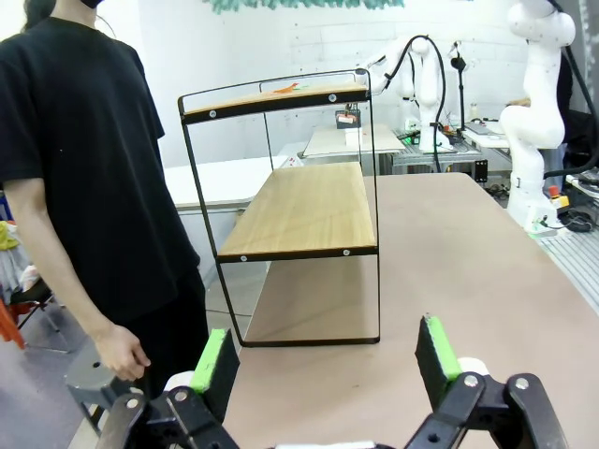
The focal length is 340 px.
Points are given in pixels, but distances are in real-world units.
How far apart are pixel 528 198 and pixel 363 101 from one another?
85.2 centimetres

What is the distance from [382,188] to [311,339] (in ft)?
2.19

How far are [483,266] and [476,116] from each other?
8.254ft

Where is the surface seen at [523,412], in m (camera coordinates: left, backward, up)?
(-0.064, -0.075, -0.050)

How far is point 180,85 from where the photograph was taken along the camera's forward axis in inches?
83.88

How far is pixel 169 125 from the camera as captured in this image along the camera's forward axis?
2009 millimetres

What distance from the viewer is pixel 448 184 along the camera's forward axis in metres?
1.02

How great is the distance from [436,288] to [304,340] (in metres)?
0.25

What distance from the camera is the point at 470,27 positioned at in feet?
8.93

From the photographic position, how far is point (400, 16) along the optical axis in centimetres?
277.9

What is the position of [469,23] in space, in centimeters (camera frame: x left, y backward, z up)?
(-169.0, -270.5, 225.4)

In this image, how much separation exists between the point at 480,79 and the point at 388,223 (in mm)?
3179

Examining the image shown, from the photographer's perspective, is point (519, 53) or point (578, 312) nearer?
point (578, 312)

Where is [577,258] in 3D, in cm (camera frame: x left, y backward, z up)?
(-79.4, -76.6, -5.2)

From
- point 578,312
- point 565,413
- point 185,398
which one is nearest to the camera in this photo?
point 185,398

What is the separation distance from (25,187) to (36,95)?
144mm

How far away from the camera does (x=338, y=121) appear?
2.55 m

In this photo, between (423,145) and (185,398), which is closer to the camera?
(185,398)

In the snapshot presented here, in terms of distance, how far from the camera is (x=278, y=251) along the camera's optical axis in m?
0.41

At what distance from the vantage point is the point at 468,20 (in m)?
2.69

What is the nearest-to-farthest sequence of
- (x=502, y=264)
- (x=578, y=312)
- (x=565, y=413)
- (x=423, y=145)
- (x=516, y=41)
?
(x=565, y=413) → (x=578, y=312) → (x=502, y=264) → (x=423, y=145) → (x=516, y=41)

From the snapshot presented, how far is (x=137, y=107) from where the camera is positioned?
1.974 ft

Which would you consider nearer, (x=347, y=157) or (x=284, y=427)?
(x=284, y=427)
